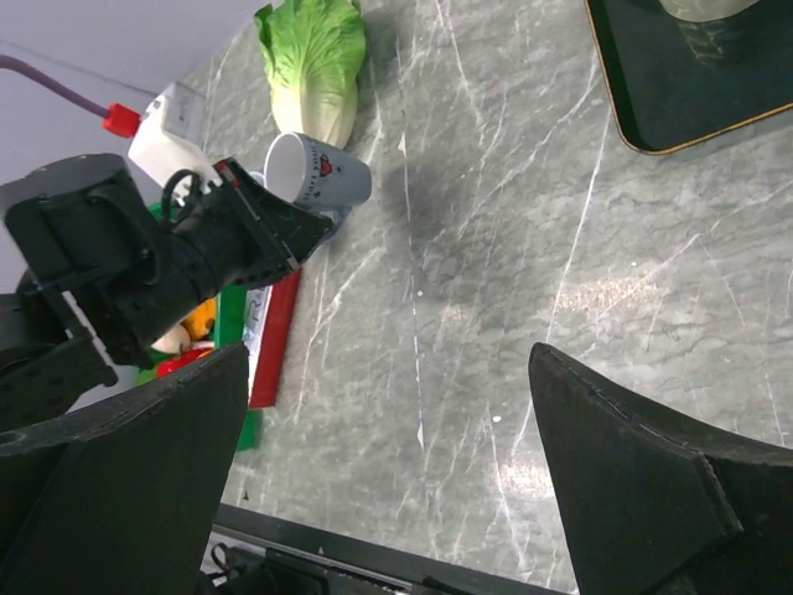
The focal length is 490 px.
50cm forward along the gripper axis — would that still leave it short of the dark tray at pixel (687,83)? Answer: nope
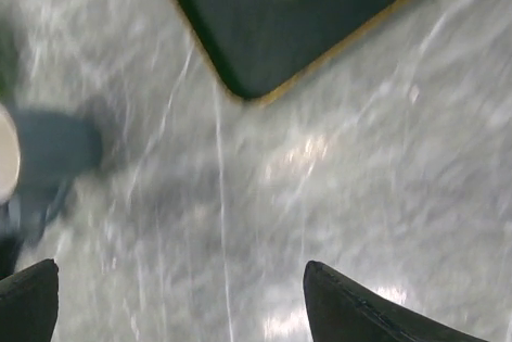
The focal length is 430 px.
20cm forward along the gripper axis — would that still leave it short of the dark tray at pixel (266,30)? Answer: yep
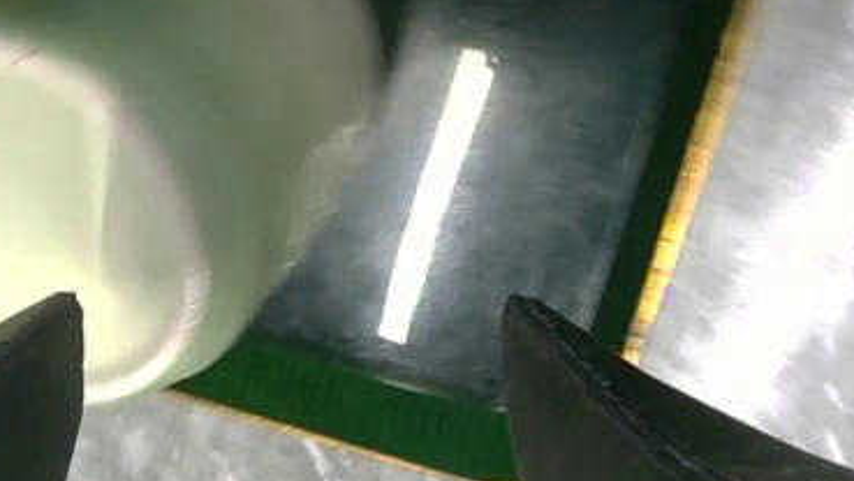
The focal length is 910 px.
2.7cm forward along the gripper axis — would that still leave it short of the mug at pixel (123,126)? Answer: nope
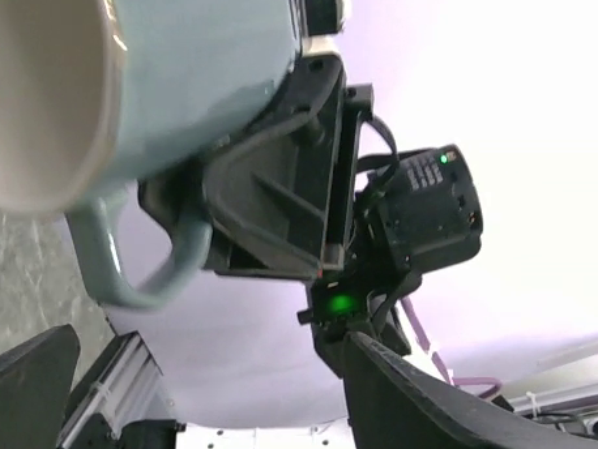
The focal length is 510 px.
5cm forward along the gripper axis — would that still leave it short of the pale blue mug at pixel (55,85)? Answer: nope
